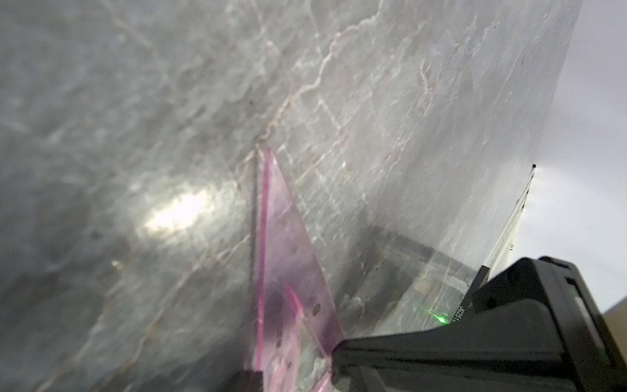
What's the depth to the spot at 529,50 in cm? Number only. 24
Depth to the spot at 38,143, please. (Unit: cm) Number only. 4
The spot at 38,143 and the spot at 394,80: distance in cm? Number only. 10
